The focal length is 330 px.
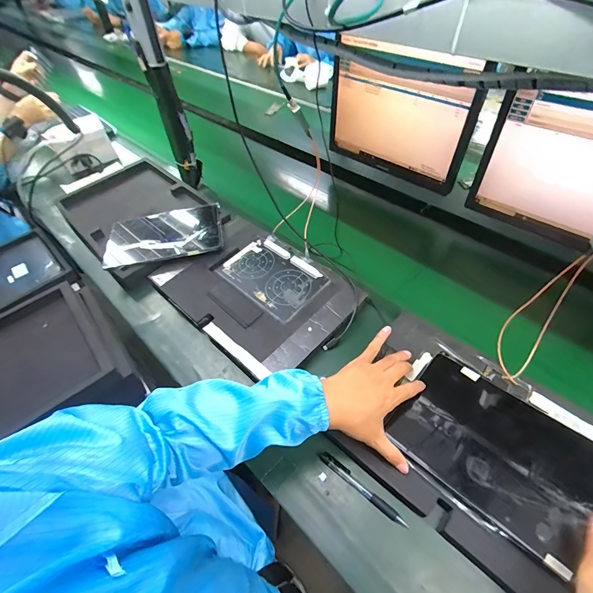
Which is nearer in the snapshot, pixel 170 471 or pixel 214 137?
pixel 170 471

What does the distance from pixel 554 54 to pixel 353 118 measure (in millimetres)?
593

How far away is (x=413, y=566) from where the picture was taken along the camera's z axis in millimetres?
402

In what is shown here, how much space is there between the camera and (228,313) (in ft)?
1.98

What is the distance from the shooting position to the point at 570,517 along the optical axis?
0.38 metres

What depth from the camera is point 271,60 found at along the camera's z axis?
1303 millimetres

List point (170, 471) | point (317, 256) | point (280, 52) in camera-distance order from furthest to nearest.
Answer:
point (280, 52) → point (317, 256) → point (170, 471)

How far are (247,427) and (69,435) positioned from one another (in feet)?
0.56

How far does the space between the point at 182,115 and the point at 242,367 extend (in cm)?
52.1

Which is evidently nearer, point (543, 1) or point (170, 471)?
point (543, 1)

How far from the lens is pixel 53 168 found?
0.70m

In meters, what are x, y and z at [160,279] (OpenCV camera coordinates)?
(-0.270, -0.034, 0.656)

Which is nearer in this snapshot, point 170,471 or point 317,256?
point 170,471

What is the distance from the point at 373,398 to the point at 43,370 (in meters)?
0.53

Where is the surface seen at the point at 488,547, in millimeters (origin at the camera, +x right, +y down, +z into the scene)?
(223, 292, 386)

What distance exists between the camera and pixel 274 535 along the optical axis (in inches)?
35.45

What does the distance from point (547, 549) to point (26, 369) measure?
0.76m

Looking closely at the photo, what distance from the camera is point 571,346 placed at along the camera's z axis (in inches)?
30.86

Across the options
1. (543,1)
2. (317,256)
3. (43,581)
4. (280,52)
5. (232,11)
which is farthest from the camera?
(280,52)

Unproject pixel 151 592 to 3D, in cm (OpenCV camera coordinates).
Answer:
(-11.0, 22.3, 25.0)

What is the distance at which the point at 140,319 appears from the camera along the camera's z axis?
611mm

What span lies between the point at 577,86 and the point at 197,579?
0.62 metres

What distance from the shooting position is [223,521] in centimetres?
55.7
